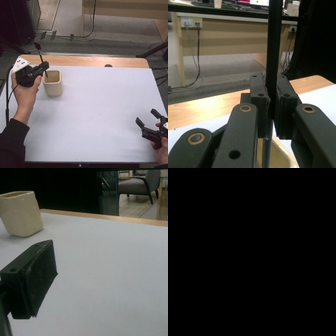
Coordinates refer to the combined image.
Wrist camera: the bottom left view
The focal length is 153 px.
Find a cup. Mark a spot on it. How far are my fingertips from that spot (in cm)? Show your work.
Where the fingertips would meet: pixel (118, 260), depth ≈ 11.2 cm
Cup: pixel (19, 211), depth ≈ 37.8 cm
Forward = object depth - fingertip depth = 37.8 - 11.2 = 26.6 cm
Right of the fingertips ≈ -22.6 cm
Down from the fingertips ≈ -10.7 cm
Distance = √(forward² + right² + down²) = √(26.6² + (-22.6)² + (-10.7)²) = 36.5 cm
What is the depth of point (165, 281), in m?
0.238
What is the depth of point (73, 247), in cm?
35.5
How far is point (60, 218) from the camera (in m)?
0.545
